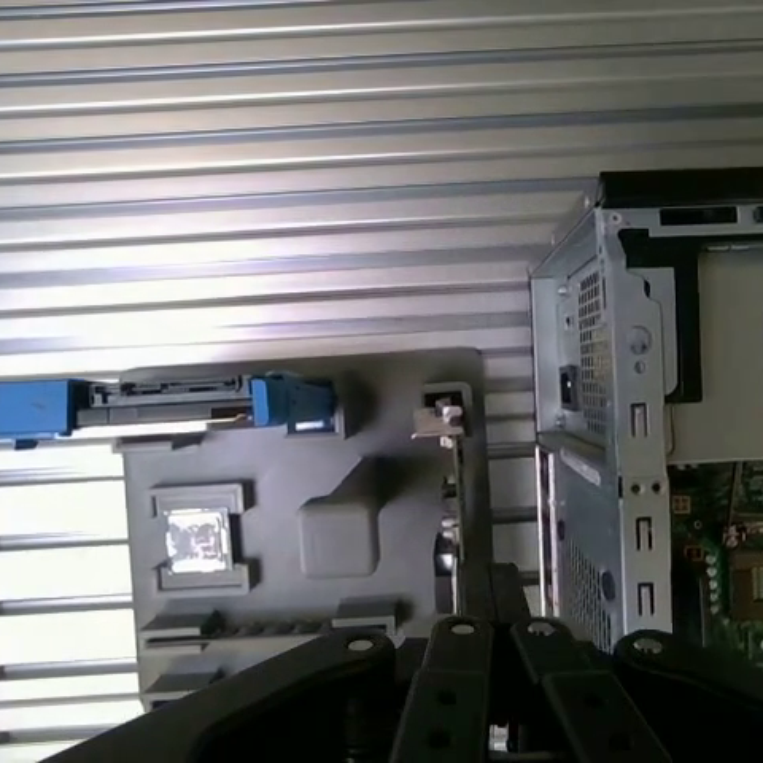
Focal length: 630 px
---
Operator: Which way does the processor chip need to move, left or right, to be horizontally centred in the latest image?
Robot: right
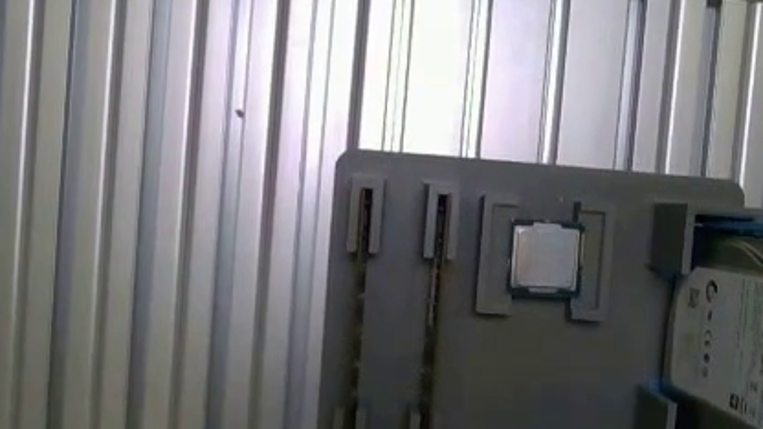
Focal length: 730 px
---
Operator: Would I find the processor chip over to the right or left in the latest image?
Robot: right
